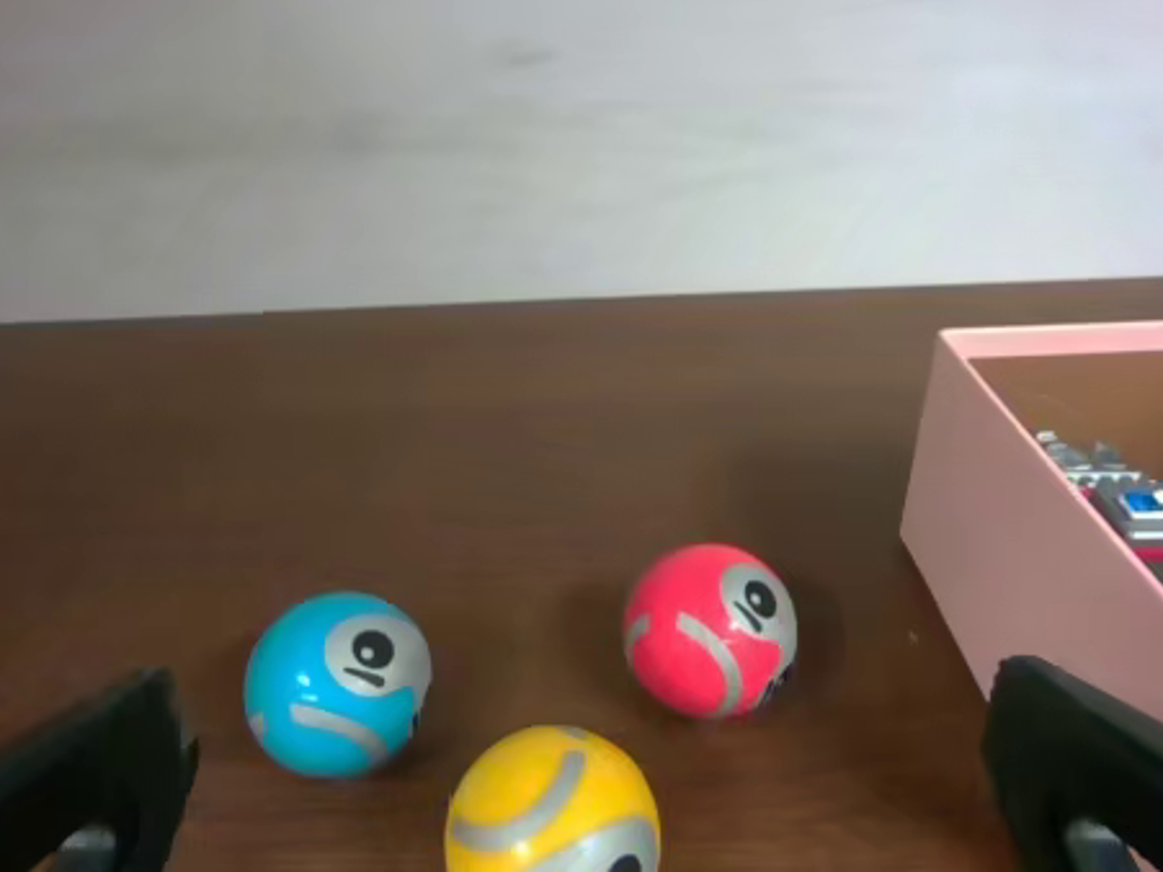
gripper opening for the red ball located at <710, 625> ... 56 mm
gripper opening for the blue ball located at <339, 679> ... 55 mm
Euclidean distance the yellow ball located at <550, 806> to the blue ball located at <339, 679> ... 80 mm
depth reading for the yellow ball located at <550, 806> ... 209 mm
